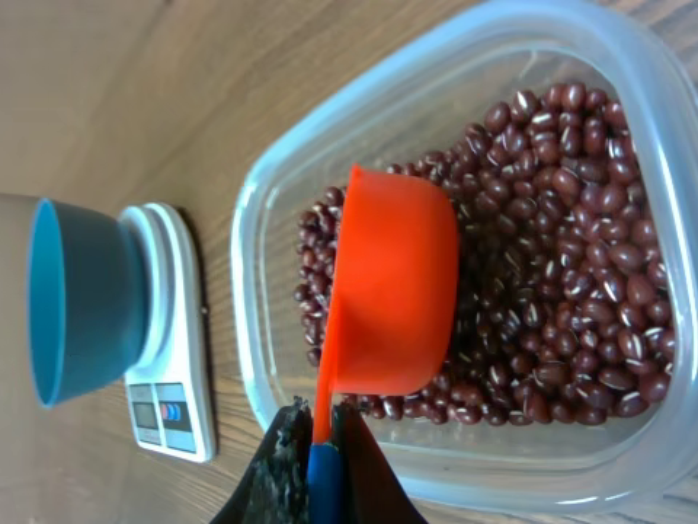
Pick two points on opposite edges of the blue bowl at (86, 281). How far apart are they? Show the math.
Actual size ~ 13.9 cm
Opposite edges: (87, 210), (87, 392)
Apparent size = 392 - 210 = 182 px
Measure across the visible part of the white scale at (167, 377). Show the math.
Actual size ~ 21.3 cm
Opposite edges: (150, 204), (174, 456)
Apparent size = sqrt((174 - 150)**2 + (456 - 204)**2) = 253 px
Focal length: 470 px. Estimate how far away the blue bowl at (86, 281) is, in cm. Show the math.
Distance = focal length * actual size / apparent size = 470 * 13.9 / 182 = 35.9 cm
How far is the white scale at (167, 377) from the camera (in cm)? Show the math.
Distance = focal length * actual size / apparent size = 470 * 21.3 / 253 = 39.6 cm
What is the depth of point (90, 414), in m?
0.66
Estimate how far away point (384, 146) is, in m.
0.16
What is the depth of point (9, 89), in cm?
60.6
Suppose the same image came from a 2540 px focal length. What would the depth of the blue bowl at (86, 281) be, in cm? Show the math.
Distance = focal length * actual size / apparent size = 2540 * 13.9 / 182 = 194.0 cm
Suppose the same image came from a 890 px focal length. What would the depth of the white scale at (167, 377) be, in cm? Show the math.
Distance = focal length * actual size / apparent size = 890 * 21.3 / 253 = 74.9 cm
